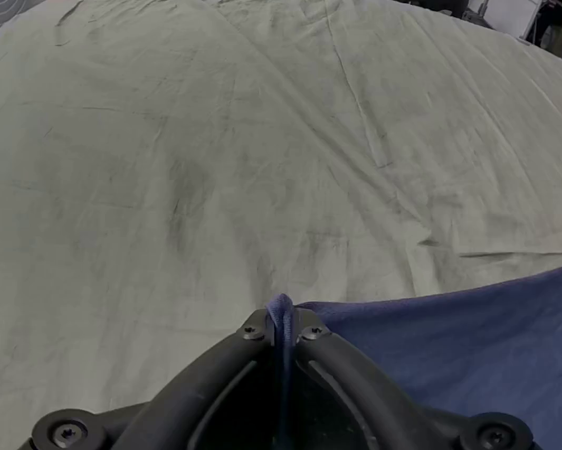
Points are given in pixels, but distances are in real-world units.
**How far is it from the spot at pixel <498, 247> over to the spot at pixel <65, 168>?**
40 centimetres

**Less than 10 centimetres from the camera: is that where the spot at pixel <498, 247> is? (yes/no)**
no

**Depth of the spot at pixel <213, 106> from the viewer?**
29 centimetres

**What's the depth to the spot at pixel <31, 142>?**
24 centimetres

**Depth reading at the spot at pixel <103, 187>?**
22 centimetres

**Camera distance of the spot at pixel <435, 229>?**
23 centimetres

